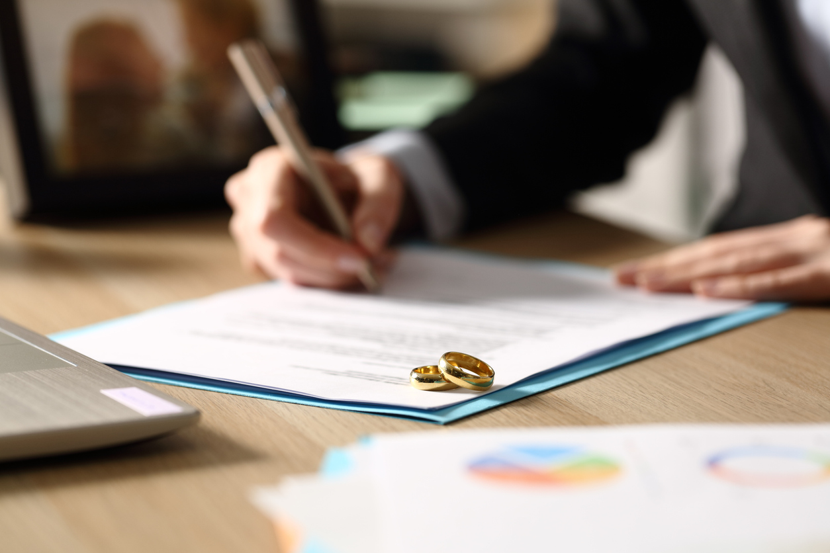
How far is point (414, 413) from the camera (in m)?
0.658
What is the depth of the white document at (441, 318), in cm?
71.1
